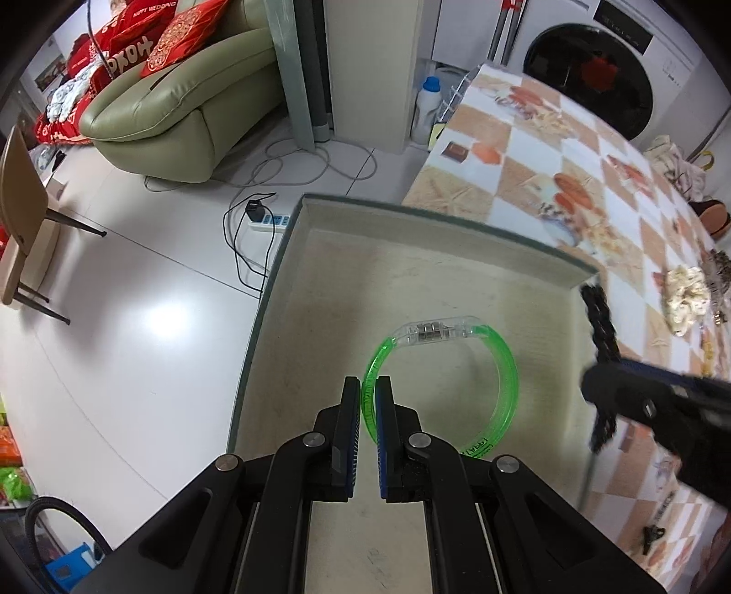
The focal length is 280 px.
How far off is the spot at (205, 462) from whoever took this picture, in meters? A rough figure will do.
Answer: About 0.63 m.
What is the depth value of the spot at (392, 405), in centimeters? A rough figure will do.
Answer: Around 10 cm.
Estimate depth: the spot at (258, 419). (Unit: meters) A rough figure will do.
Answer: The depth is 0.14 m.
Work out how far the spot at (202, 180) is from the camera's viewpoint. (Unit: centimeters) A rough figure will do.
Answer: I'd say 71 cm.
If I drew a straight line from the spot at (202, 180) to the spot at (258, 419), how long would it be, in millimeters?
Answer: Close to 879 mm.
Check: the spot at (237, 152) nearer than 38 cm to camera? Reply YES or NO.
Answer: NO.
